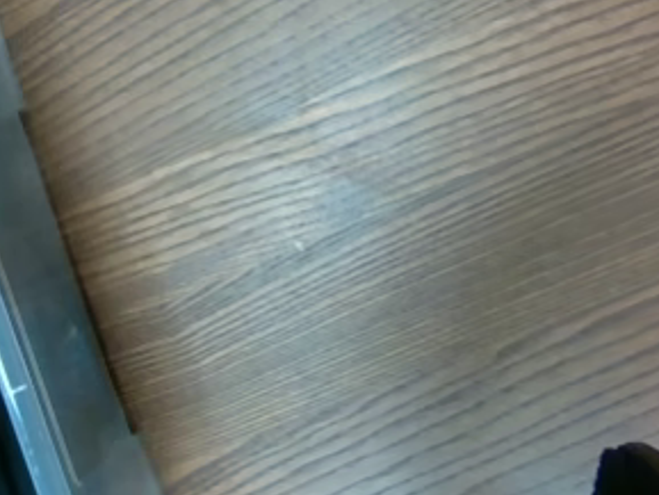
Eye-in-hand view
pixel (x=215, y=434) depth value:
436 millimetres
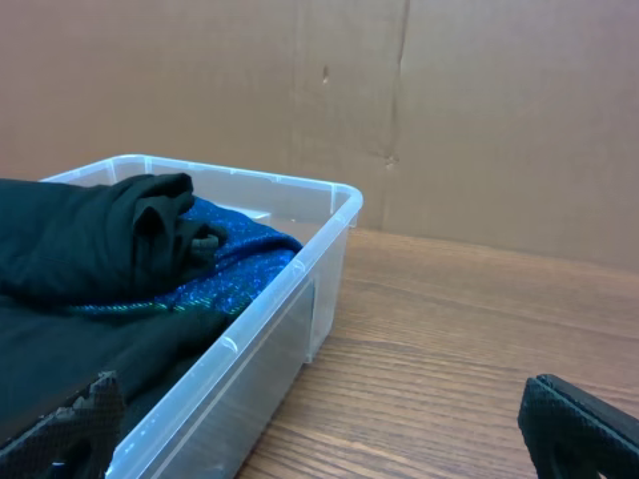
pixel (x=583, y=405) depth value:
75 millimetres
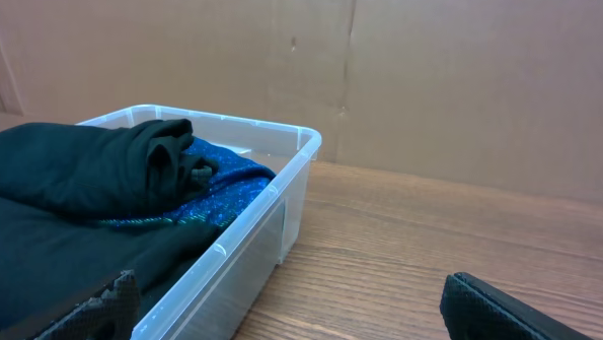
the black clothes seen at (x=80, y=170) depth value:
249 millimetres
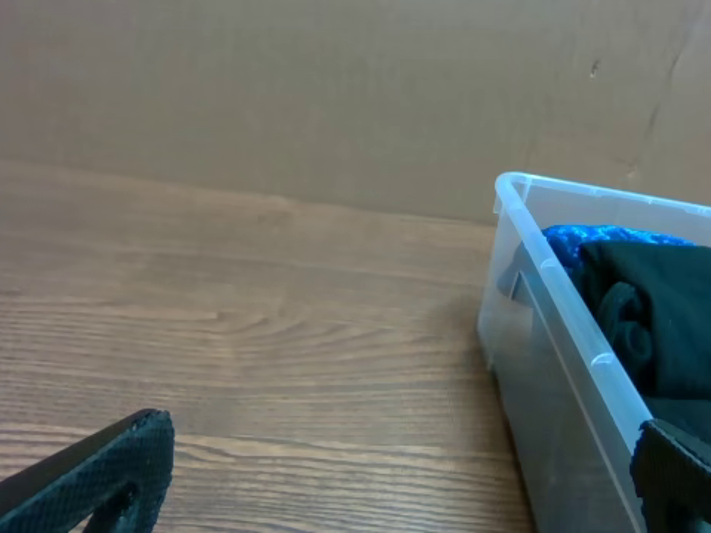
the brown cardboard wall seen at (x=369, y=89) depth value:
560 millimetres
